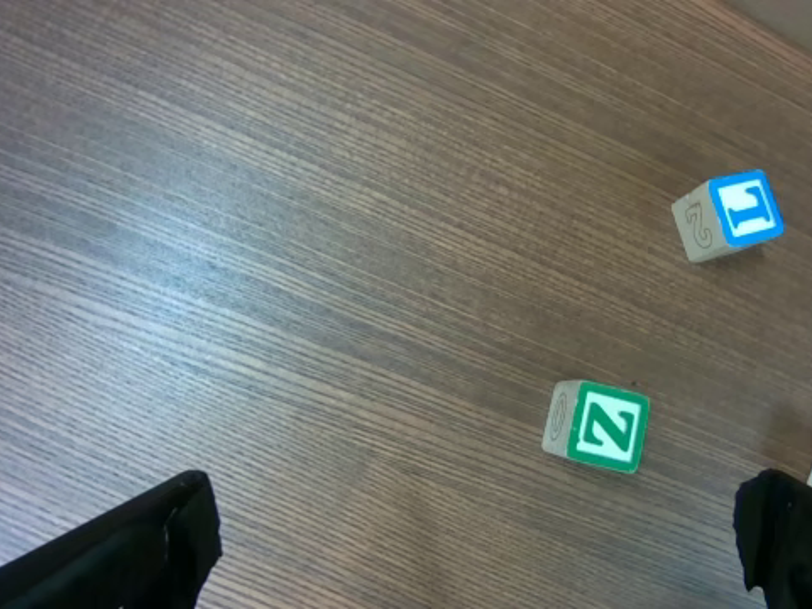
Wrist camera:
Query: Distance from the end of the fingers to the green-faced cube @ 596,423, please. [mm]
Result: The green-faced cube @ 596,423 is 121 mm away.
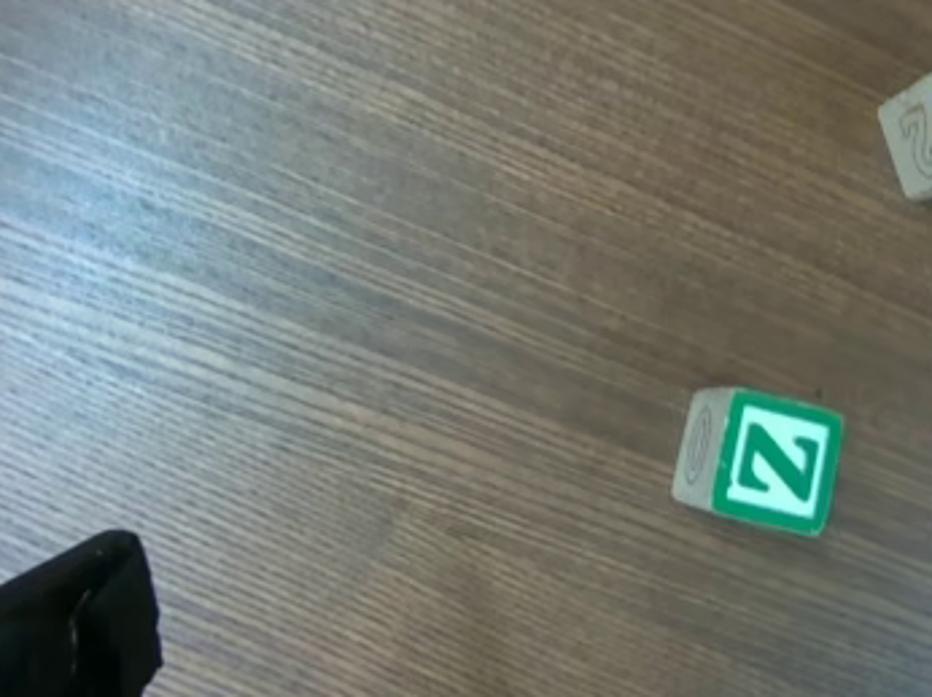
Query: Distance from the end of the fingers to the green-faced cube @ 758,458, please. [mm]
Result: The green-faced cube @ 758,458 is 121 mm away.
